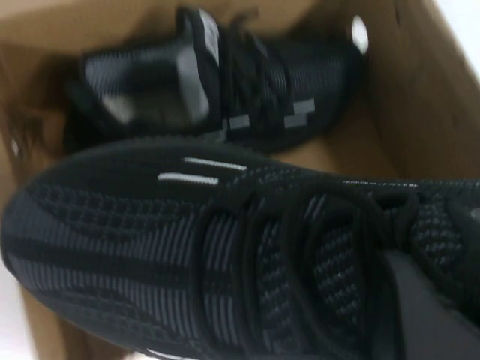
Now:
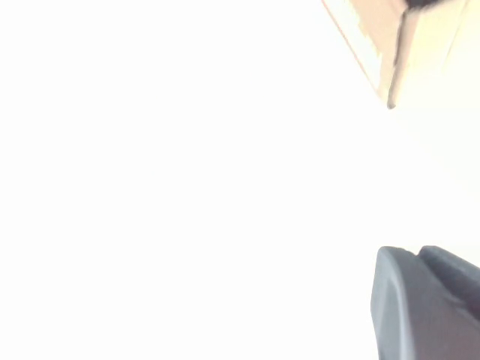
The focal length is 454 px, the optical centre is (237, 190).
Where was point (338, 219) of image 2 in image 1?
out of view
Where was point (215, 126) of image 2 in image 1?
out of view
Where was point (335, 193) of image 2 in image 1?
out of view
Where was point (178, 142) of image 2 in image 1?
out of view
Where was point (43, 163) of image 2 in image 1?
out of view
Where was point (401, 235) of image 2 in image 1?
out of view
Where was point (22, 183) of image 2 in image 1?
out of view
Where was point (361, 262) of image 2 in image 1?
out of view
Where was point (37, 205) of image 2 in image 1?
out of view
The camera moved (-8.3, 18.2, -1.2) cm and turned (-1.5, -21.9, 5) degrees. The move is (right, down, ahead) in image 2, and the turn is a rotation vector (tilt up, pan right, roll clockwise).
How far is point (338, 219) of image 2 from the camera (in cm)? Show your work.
Same point in image 1: out of view, so can't triangulate
Depth ≈ 35.2 cm
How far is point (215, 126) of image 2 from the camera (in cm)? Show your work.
Same point in image 1: out of view, so can't triangulate
Depth ≈ 39.7 cm
